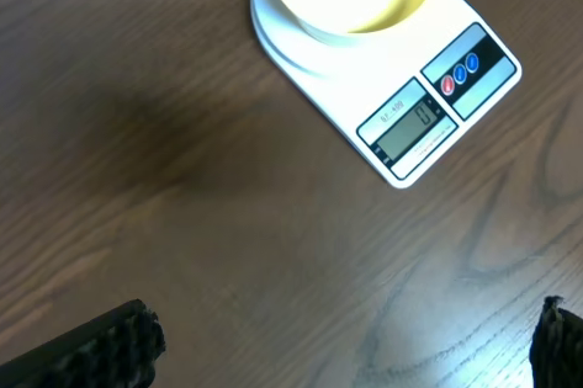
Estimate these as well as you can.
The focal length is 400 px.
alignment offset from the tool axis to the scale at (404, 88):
right by 0.044 m; up by 0.003 m
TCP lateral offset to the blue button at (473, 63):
right by 0.103 m
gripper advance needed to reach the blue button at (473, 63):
0.272 m
